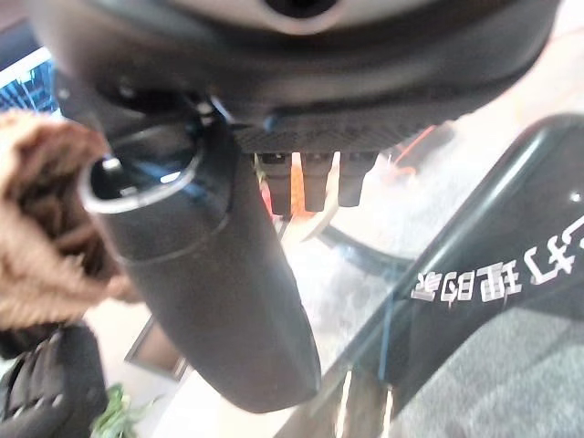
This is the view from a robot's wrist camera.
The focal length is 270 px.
Depth reading at pixel <224, 318> in cm? Round it. Spell it out.
Answer:
Seven centimetres.
Depth reading at pixel <291, 23> in cm? Round it. Spell it out.
Answer:
Four centimetres.
Depth reading at pixel <561, 242> in cm? Round it. Spell it out.
Answer:
Eighteen centimetres.
Depth reading at pixel <19, 396> in cm? Round it. Spell it out.
Answer:
Twelve centimetres.
Depth reading at pixel <487, 37> in cm? Round it. Spell it out.
Answer:
Four centimetres.
